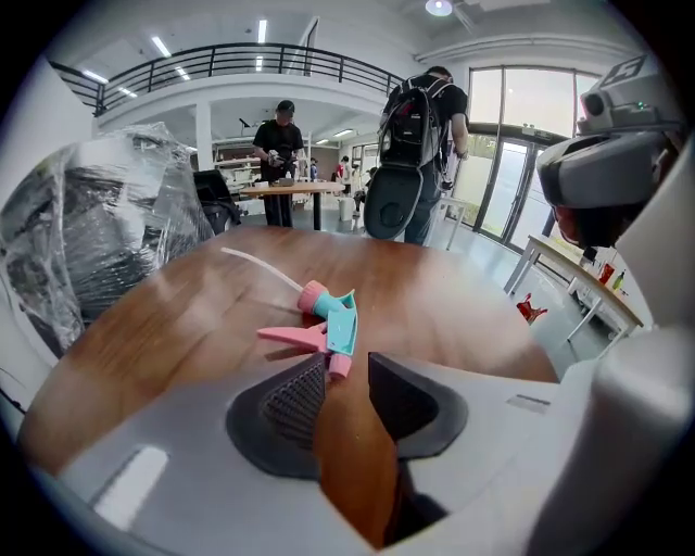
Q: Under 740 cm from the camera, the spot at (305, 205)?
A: Yes.
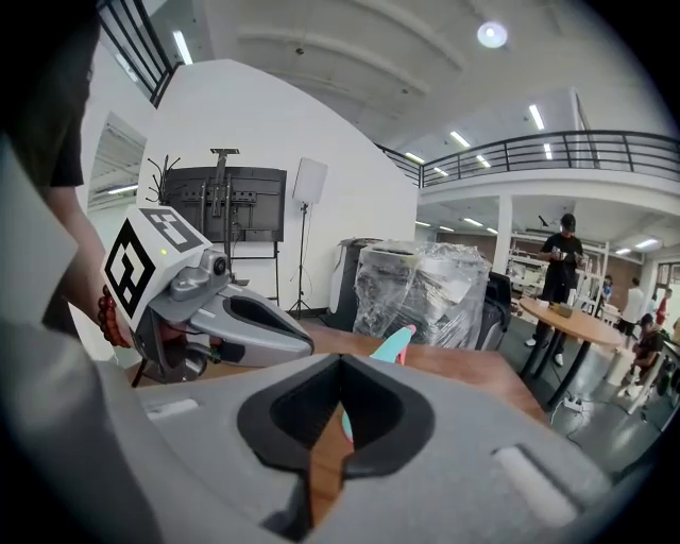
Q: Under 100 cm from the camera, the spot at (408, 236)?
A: No.
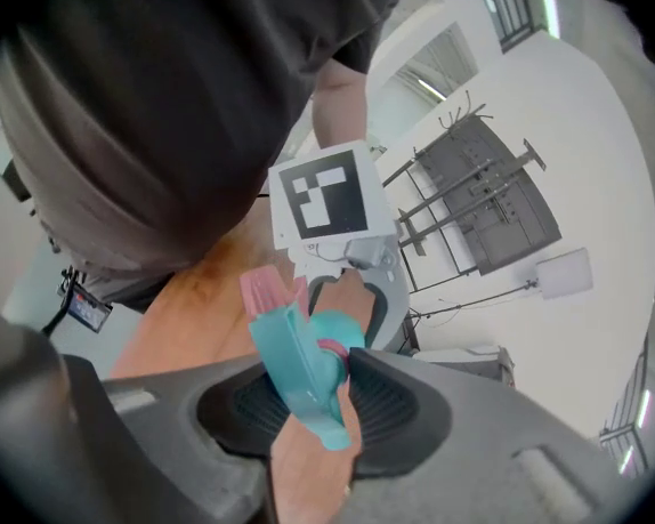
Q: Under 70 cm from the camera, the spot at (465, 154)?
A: No.
